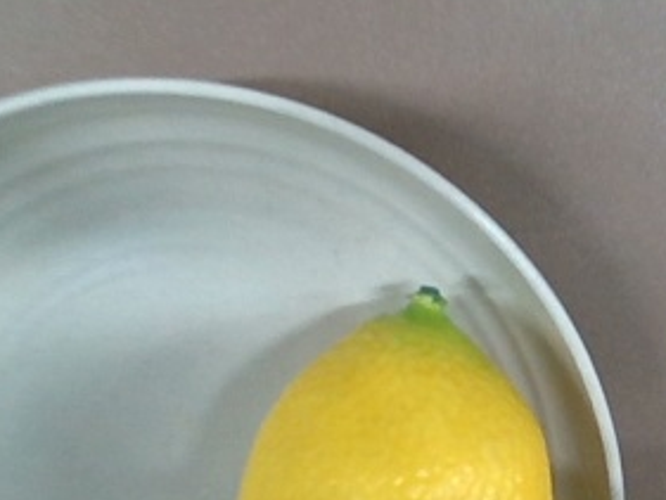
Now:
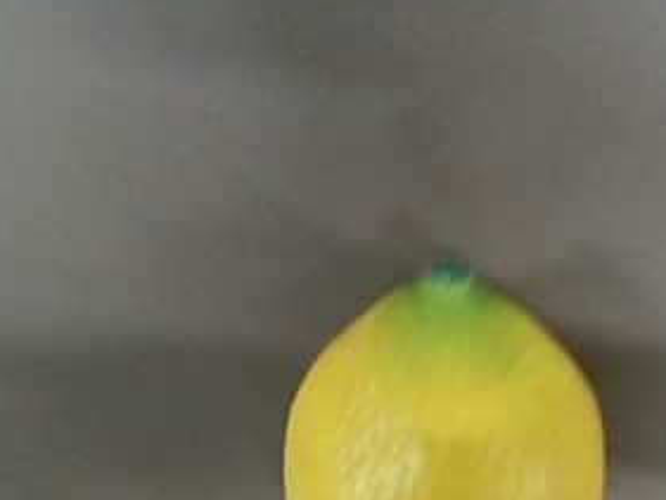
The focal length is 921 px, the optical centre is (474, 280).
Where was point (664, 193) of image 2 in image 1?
out of view
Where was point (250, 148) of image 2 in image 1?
out of view
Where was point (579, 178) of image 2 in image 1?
out of view
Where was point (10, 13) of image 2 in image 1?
out of view
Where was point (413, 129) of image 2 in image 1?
out of view
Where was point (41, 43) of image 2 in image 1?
out of view
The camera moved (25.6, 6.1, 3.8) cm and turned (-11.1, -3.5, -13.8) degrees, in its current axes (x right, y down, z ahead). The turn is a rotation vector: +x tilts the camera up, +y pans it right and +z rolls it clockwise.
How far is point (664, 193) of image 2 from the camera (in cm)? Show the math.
In image 1: out of view, so can't triangulate
Estimated depth ≈ 17.8 cm
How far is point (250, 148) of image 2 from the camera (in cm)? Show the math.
In image 1: out of view, so can't triangulate
Estimated depth ≈ 18.6 cm
